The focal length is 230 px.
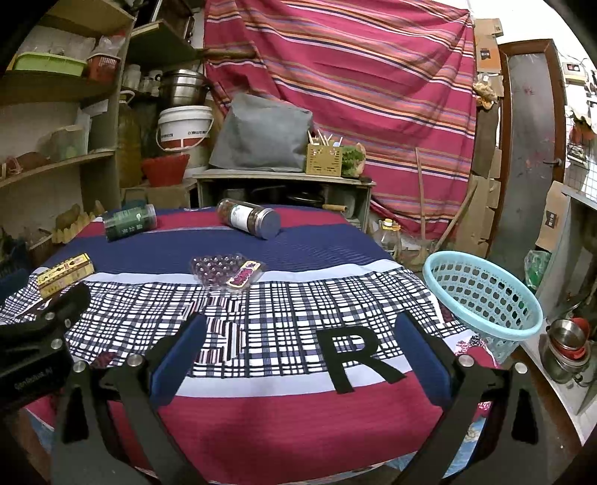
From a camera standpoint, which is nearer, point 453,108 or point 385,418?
point 385,418

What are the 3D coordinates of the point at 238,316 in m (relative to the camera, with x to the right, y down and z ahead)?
(-0.065, 0.077, 0.234)

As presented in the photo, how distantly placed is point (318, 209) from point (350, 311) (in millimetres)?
399

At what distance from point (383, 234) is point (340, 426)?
1211mm

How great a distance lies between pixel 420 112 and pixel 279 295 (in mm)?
1517

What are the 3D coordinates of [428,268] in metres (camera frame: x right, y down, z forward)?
(0.201, 0.036, 0.318)

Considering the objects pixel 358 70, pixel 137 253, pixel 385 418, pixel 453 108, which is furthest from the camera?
pixel 453 108

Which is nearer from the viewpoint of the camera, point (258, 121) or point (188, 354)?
point (188, 354)

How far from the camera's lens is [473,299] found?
38.7 cm

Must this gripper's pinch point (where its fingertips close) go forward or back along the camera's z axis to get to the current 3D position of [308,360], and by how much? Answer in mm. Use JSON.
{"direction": "forward", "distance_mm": 58}

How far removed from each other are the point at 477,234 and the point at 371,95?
1.304m

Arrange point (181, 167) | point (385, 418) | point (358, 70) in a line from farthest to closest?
point (358, 70)
point (181, 167)
point (385, 418)

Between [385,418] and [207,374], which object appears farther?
[207,374]

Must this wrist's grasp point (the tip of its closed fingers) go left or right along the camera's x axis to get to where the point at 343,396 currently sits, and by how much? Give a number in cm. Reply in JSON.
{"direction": "right", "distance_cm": 3.4}

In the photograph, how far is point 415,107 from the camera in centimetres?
115.0

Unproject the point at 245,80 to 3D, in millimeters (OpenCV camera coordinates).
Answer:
(-299, -907, 1009)

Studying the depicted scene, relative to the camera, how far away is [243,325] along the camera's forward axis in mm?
222

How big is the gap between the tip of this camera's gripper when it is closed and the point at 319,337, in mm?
103

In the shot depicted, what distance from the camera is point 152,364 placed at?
6.2 cm

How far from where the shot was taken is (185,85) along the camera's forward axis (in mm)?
836

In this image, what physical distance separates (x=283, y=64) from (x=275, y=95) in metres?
0.208

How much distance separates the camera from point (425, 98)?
1119 mm

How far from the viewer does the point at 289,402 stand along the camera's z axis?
145mm

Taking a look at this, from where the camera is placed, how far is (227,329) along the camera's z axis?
21.4cm

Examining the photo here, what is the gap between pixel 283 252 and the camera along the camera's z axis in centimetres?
38.6

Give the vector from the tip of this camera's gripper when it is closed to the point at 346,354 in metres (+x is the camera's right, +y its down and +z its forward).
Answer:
(0.043, 0.065, 0.064)

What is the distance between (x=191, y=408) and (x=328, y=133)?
1.341 metres
